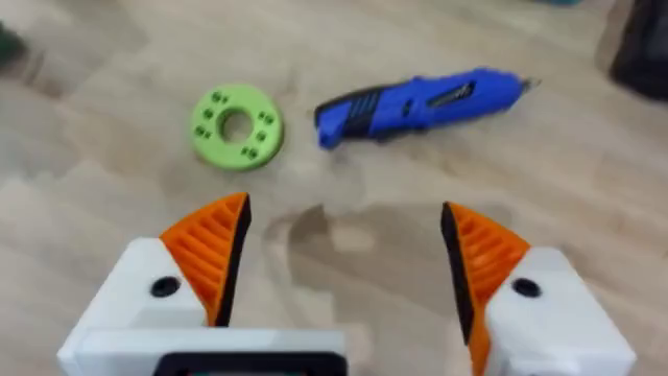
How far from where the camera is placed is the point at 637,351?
1.239 feet

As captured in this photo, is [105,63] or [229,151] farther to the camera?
[105,63]

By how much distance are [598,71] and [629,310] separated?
0.816 feet

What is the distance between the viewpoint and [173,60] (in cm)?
40.5

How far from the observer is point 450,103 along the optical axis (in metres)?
0.356

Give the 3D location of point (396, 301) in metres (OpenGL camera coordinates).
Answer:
(0.057, -0.119, -0.383)

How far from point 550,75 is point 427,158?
0.161m

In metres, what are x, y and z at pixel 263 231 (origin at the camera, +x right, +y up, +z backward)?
(-0.077, -0.050, -0.389)

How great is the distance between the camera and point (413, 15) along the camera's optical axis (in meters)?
0.413

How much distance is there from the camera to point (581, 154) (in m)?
0.397

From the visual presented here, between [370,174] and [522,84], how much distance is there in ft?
0.602

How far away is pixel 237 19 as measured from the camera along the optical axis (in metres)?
0.411

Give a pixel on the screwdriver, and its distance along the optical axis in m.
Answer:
(423, 104), 0.357 m

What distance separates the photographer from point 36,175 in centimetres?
39.3

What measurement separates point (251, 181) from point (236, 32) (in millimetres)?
161

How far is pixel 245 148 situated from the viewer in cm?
37.8
